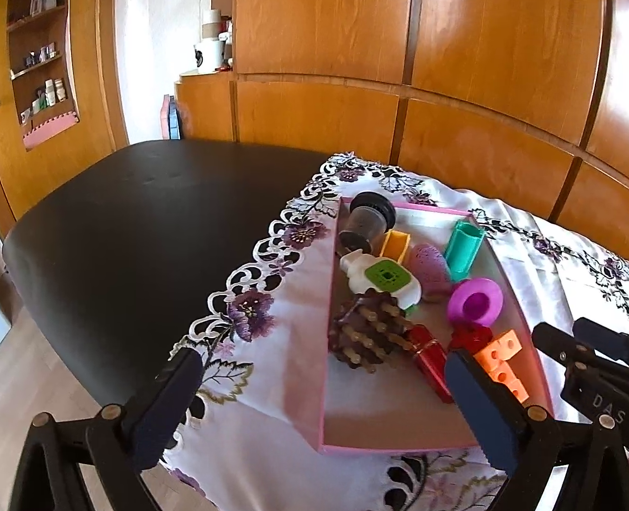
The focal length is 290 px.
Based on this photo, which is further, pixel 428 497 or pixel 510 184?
pixel 510 184

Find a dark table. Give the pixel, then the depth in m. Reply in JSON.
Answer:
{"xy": [136, 227], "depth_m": 0.379}

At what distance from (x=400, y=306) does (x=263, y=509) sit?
0.186 metres

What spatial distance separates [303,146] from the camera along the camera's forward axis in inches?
24.47

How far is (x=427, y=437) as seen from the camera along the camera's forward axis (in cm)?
17.3

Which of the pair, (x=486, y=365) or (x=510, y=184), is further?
(x=510, y=184)

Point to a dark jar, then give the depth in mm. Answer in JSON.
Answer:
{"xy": [368, 218], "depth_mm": 306}

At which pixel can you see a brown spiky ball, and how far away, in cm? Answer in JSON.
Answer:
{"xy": [366, 331], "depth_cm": 19.9}

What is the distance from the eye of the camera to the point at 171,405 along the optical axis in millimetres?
77

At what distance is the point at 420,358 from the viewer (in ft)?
0.682

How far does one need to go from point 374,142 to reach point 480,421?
1.858ft

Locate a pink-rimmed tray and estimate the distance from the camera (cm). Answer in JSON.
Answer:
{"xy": [326, 360], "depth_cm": 20.4}

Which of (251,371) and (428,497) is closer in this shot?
(428,497)

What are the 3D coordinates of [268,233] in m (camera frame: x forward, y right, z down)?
(0.363, -0.058, -0.028)

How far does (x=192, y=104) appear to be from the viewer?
0.685 m

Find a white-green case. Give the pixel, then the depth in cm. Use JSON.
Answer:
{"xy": [385, 277], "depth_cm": 24.8}

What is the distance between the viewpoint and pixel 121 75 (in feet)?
4.013

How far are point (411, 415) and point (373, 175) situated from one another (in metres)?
0.398

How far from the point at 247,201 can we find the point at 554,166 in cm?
58.5

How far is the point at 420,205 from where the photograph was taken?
0.364m

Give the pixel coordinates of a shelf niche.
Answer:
(41,76)

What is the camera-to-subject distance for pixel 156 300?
0.905ft

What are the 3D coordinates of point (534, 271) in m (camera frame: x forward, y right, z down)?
(0.323, 0.309, 0.020)
